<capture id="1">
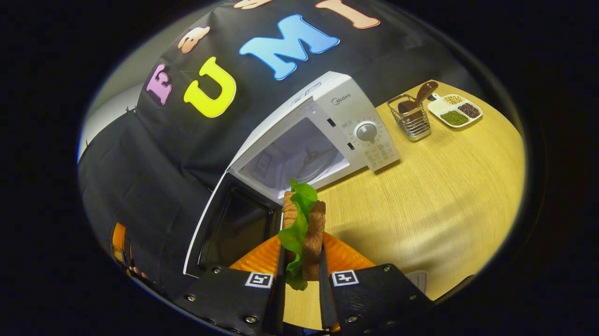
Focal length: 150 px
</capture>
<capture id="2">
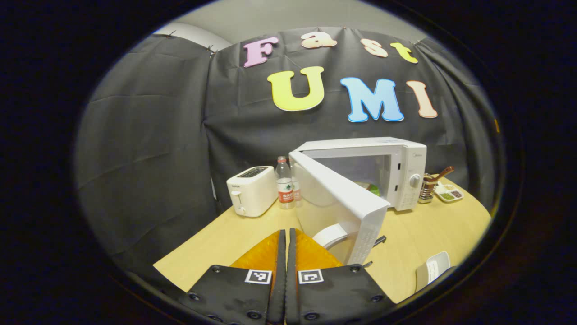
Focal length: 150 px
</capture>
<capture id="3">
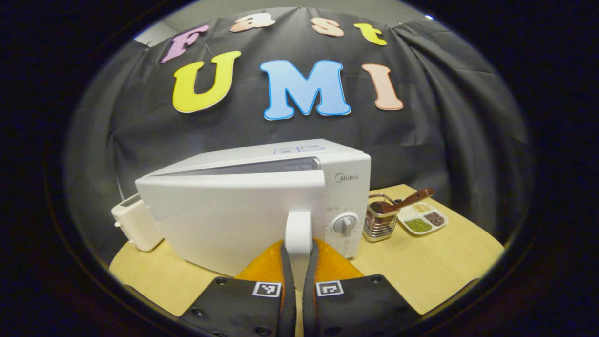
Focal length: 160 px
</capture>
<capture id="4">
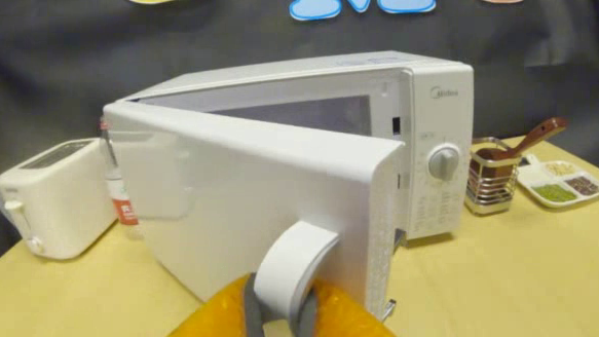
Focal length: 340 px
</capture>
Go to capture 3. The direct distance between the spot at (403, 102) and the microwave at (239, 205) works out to 34.4 inches.
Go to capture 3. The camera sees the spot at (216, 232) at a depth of 5.6 inches.
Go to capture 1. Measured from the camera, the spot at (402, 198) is 9.7 inches away.
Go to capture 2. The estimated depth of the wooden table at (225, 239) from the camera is 15.8 inches.
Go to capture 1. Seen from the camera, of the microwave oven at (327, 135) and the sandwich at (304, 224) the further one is the microwave oven.
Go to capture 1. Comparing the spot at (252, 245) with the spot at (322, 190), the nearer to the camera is the spot at (252, 245).
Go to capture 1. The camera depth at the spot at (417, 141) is 11.5 inches.
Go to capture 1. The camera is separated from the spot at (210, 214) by 10.5 inches.
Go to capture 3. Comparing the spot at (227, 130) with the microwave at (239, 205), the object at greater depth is the spot at (227, 130).
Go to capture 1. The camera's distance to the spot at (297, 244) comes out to 4.1 inches.
